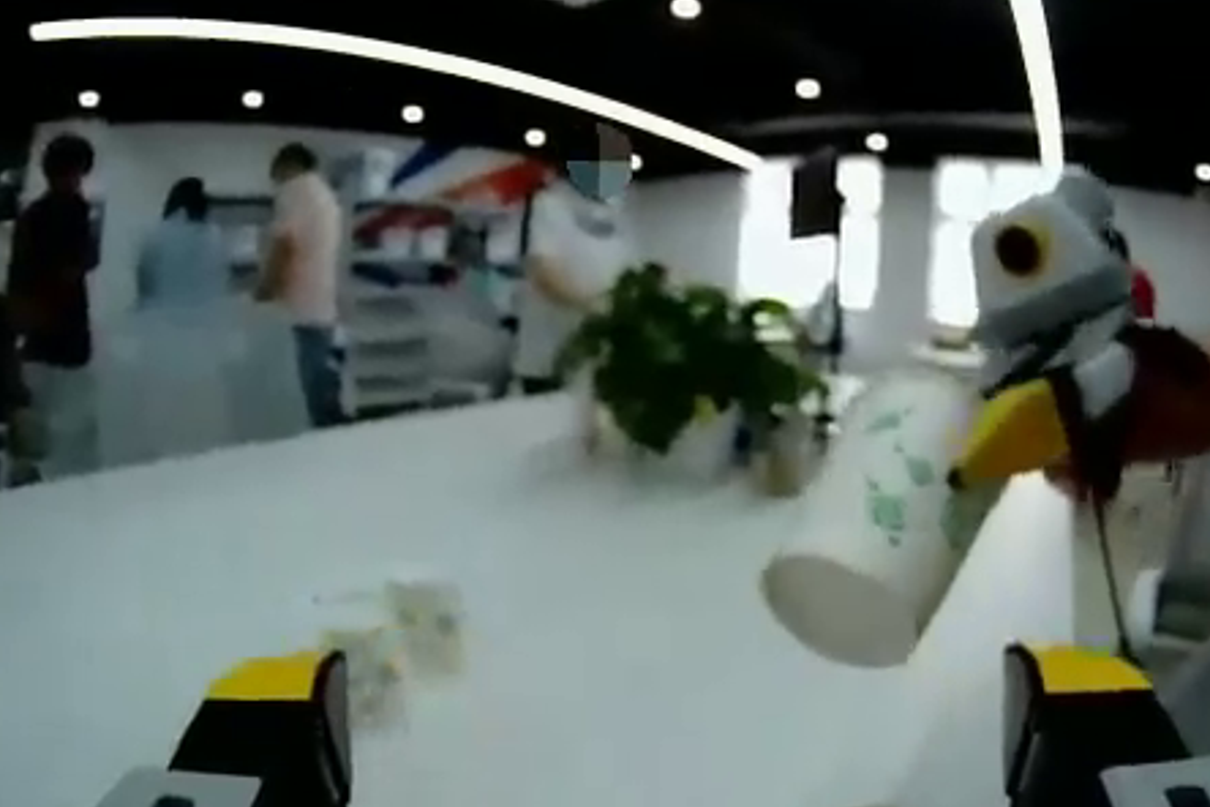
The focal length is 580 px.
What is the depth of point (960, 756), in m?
0.315
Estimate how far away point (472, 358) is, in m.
2.555
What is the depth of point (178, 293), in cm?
150.9
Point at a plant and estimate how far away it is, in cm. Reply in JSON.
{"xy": [671, 353], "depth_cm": 75.6}
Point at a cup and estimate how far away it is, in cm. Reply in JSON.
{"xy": [859, 579], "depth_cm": 15.0}
